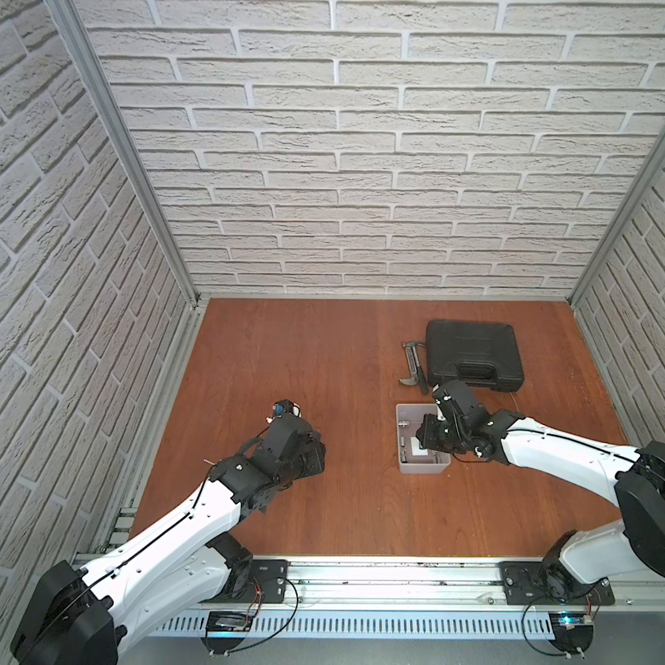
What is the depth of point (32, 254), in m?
0.654
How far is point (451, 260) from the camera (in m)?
1.169
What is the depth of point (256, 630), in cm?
71.4
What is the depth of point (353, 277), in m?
1.215
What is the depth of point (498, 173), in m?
0.963
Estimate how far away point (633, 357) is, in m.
1.001
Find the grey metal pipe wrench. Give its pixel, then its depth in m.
(418, 378), 1.038 m
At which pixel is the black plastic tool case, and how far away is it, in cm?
(460, 353), 103.8 cm
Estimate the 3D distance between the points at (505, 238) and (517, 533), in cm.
73.7
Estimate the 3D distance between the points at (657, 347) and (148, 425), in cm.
123.9
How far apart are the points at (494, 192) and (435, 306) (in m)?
0.361
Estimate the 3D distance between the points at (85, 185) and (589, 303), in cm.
131.6
